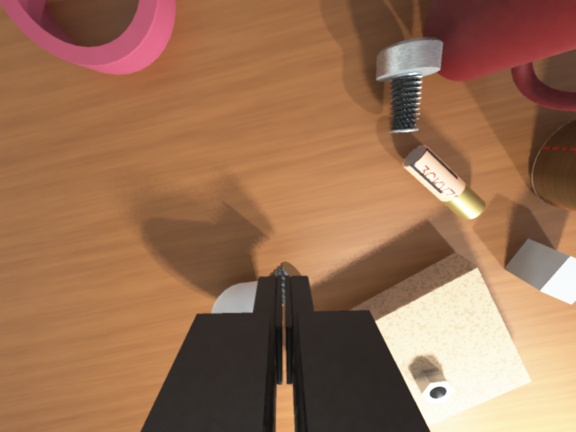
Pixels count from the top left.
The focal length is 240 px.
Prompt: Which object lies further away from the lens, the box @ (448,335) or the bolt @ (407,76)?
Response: the box

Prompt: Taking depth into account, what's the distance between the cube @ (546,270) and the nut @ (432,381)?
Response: 13.5 cm

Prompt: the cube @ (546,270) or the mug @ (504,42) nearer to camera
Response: the mug

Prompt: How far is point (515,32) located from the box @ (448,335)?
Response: 22.5 cm

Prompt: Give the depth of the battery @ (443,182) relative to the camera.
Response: 18.2 cm

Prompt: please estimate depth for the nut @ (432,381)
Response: 22.1 cm

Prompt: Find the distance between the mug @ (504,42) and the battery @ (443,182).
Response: 8.7 cm

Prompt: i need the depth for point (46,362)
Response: 25.6 cm

